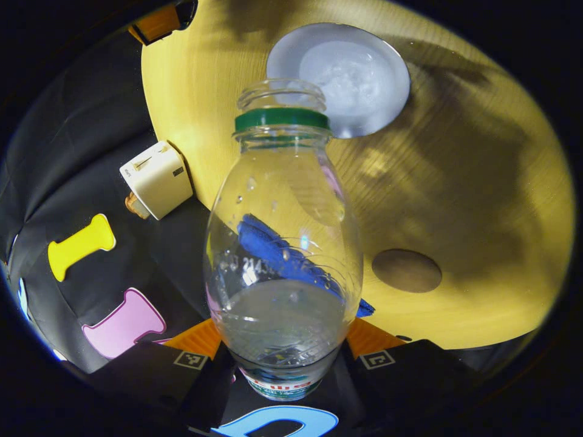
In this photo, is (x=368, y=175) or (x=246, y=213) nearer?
(x=246, y=213)

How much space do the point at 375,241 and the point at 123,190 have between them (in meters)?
0.669

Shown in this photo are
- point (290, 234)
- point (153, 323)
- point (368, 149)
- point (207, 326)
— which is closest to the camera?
point (290, 234)

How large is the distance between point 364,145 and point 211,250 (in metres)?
0.137

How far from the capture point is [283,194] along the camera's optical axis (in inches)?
2.61

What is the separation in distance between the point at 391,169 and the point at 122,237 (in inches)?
26.28

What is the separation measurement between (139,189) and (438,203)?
57.5 cm

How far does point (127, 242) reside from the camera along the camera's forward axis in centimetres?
43.4

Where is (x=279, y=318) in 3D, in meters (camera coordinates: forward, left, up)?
(0.066, 0.004, -0.044)

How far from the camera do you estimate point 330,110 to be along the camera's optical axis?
11.1 centimetres

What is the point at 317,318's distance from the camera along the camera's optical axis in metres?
0.069

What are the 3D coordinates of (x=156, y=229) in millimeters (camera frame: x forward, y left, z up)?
(500, 417, -36)

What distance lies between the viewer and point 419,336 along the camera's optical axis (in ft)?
0.885

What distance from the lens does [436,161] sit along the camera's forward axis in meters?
0.102

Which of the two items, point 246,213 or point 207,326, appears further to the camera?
point 207,326

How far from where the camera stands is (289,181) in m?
0.067

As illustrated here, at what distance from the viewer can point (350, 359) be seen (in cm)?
6.6
